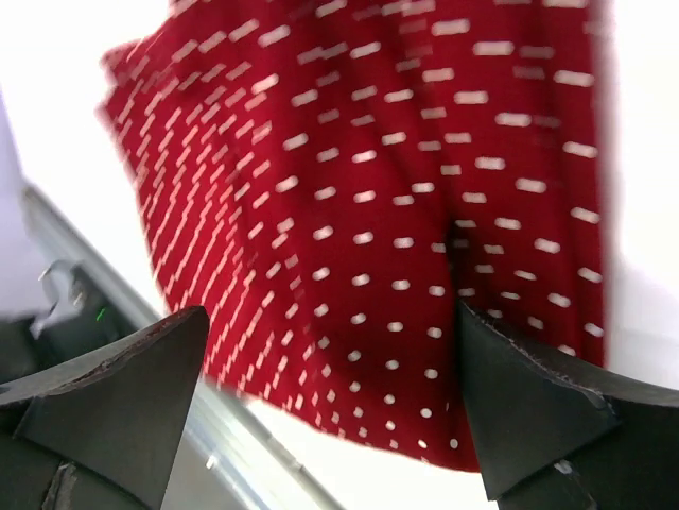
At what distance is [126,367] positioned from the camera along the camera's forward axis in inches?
3.67

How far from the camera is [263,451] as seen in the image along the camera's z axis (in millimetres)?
322

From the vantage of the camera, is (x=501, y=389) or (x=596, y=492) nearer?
(x=596, y=492)

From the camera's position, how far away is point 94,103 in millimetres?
335

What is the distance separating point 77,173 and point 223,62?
332 millimetres

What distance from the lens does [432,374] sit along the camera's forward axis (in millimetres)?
145

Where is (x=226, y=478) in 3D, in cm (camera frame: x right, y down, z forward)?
(-10.7, 20.5, 38.7)

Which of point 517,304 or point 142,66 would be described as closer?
point 517,304

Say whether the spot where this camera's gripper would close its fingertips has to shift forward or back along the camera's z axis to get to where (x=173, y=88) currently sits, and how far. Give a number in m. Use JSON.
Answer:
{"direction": "forward", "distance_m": 0.036}

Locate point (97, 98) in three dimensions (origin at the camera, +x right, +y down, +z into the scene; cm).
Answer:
(-19.4, -12.7, 32.9)

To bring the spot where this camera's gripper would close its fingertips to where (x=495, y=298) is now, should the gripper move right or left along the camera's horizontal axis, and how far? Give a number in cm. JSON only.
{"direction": "right", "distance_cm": 5.6}

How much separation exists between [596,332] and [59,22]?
422mm

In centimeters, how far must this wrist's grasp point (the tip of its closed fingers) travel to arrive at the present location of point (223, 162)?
8.3

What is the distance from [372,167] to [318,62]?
38 mm

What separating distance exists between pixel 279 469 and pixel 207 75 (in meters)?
0.273

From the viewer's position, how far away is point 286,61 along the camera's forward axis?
5.43 inches

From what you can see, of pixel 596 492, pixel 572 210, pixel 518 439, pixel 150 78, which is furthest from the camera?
pixel 150 78

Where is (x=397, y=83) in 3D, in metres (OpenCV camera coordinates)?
(0.017, -0.054, 0.129)

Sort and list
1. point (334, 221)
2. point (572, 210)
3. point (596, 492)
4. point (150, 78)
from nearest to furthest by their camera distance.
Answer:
1. point (596, 492)
2. point (572, 210)
3. point (334, 221)
4. point (150, 78)

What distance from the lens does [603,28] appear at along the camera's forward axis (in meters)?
0.103

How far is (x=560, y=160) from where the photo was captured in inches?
4.54

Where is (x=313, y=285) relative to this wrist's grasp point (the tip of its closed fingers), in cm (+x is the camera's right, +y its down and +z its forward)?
(-0.5, -1.0, 0.1)

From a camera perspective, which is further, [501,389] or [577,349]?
[577,349]

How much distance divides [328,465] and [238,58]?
23.3 centimetres

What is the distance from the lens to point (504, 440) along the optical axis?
0.326ft

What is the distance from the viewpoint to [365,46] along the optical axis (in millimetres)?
128
